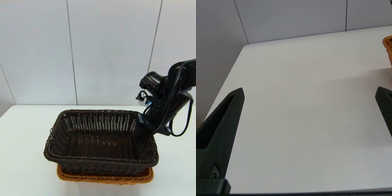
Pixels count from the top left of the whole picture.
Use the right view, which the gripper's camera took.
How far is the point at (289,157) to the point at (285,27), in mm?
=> 552 millimeters
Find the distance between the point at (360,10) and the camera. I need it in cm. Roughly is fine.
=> 66 centimeters
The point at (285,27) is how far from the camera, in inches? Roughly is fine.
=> 28 inches
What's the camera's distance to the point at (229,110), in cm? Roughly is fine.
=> 10 centimeters
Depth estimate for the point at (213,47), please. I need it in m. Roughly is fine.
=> 0.76 meters
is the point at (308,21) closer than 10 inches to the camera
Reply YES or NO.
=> NO
